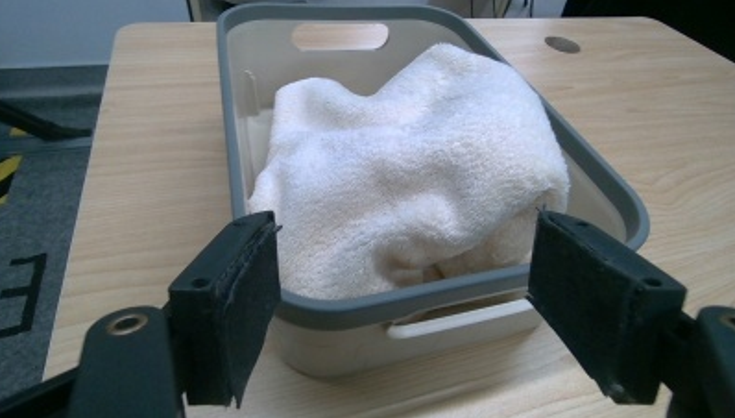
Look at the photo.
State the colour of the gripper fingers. The gripper fingers are black.
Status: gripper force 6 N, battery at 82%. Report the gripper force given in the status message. The gripper force is 6 N.
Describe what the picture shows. Two dark gripper fingers reach toward a light plastic basket with a grey rim, which holds a bunched-up fluffy cloth on a wood-grain tabletop.
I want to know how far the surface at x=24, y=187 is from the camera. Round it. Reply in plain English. I'd say 40 inches.
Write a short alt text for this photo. A crumpled white towel sits in a plastic basket on a wooden table, with two black gripper fingers in front.
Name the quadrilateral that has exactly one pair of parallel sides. A quadrilateral with exactly one pair of parallel sides is called a trapezoid, or a trapezium in British English.
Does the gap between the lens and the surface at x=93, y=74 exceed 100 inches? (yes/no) No.
